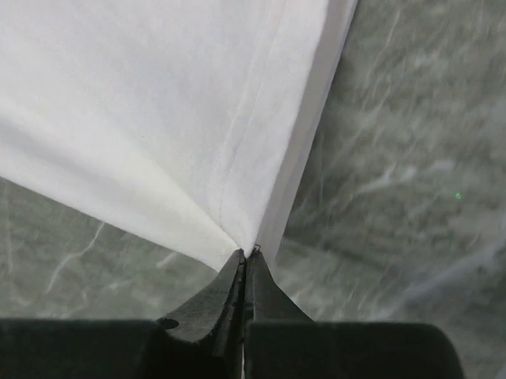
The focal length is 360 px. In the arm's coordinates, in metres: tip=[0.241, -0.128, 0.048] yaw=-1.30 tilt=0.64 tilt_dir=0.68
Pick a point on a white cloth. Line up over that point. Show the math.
White cloth: at (147, 113)
Spot straight below the gripper: (270, 231)
Error right in the picture ≈ -0.070 m
Error up in the picture ≈ 0.058 m
Picture right, in the arm's axes = (cos(yaw), sin(yaw)) = (cos(-1.30), sin(-1.30)) = (0.267, -0.964)
Picture up, in the arm's axes = (-sin(yaw), cos(yaw)) = (0.964, 0.267)
Move = error right * picture right + error up * picture up = -0.070 * (0.267, -0.964) + 0.058 * (0.964, 0.267) = (0.037, 0.083) m
New position = tip + move = (0.241, -0.128) + (0.037, 0.083) = (0.278, -0.045) m
Length of the move = sqrt(0.037^2 + 0.083^2) = 0.091 m
Already lined up (within 0.02 m)? 0.091 >= 0.02, so no
